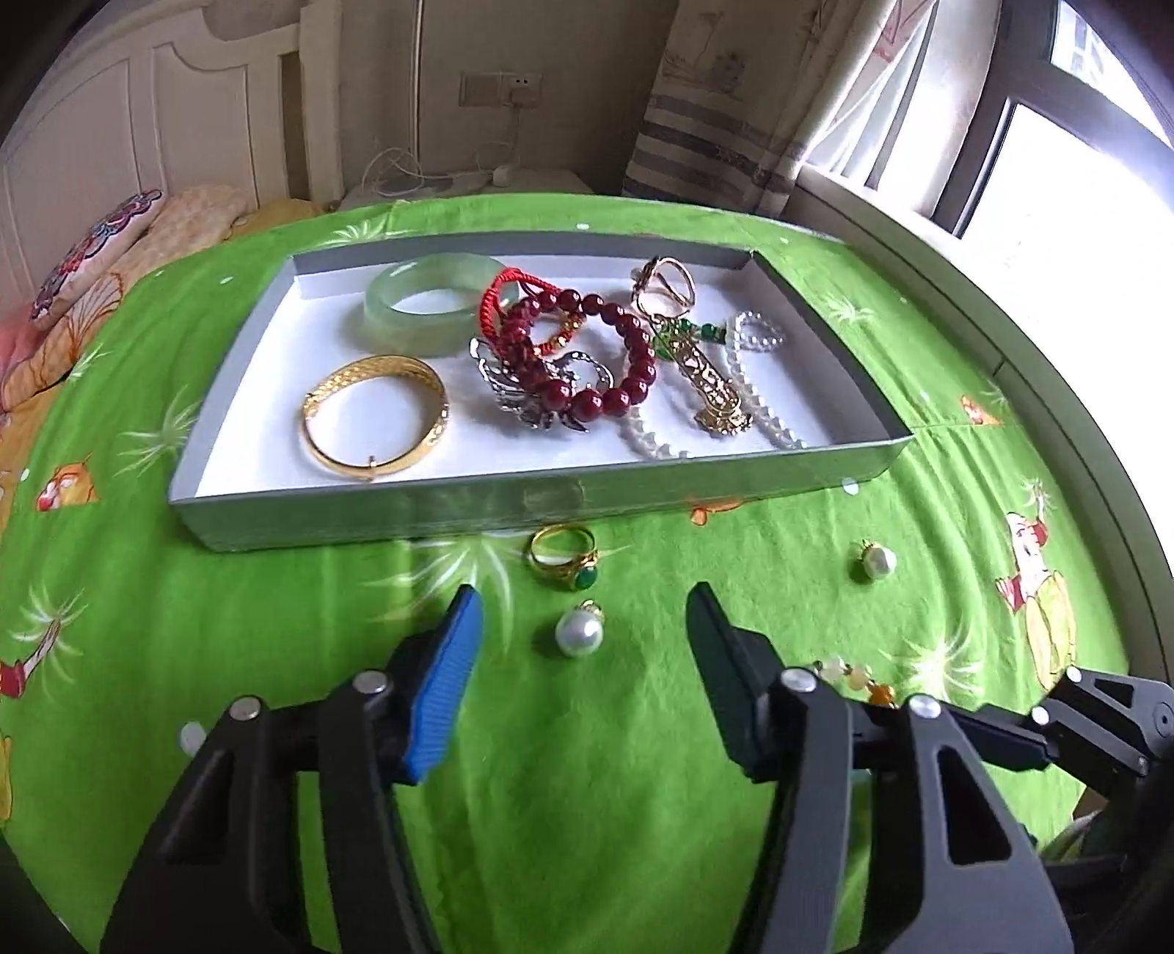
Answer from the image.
- For this image, determine the depth of the green cartoon-print cloth located at (585, 816). Give it in cm. Round it. Say it as you would aloud.
- Ten centimetres
- How far does the camera sit from the pearl located at (580, 627)? Give it in cm. Round it. Say it as you would aloud.
- Twelve centimetres
- Determine whether the pearl located at (580, 627) is wider than 3 centimetres. (yes/no)
- No
